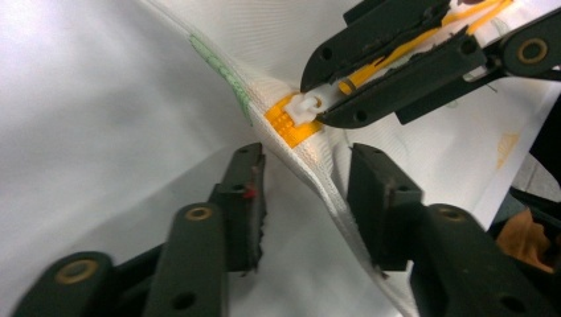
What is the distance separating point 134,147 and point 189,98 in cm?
3.3

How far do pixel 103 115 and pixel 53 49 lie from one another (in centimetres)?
3.1

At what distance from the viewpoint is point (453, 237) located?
60mm

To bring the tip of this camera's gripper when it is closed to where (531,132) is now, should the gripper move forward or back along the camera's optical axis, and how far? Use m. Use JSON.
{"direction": "forward", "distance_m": 0.140}

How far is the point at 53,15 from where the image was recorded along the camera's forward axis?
11.2cm

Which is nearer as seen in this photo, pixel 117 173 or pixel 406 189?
pixel 406 189

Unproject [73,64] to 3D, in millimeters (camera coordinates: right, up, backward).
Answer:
(-80, 37, -110)

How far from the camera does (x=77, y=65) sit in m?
0.110

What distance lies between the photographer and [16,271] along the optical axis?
3.48 inches

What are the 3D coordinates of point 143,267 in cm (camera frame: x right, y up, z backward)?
(-3.2, -2.5, -6.6)

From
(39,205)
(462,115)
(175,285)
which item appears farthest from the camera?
(462,115)

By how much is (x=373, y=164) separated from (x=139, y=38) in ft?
0.365

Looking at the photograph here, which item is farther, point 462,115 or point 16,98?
point 462,115

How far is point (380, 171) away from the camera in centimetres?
8.0

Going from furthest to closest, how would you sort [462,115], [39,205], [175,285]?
[462,115], [39,205], [175,285]

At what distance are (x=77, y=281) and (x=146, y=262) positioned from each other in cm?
1.5

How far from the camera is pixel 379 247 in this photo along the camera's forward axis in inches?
2.94

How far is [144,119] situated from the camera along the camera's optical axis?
11.6 centimetres

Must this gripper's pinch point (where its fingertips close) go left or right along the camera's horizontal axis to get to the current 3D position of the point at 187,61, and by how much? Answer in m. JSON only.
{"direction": "left", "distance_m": 0.050}

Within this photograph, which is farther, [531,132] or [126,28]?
[531,132]

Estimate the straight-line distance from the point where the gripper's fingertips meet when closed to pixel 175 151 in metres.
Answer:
0.054

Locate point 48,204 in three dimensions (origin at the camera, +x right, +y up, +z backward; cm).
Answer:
(-7.7, -1.5, -9.5)

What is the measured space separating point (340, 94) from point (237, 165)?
0.063 m

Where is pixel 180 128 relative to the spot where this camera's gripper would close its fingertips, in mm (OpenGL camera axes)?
(-53, 15, -11)

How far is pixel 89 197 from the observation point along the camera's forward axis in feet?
0.330

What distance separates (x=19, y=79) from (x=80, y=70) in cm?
1.9

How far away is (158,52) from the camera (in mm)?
126
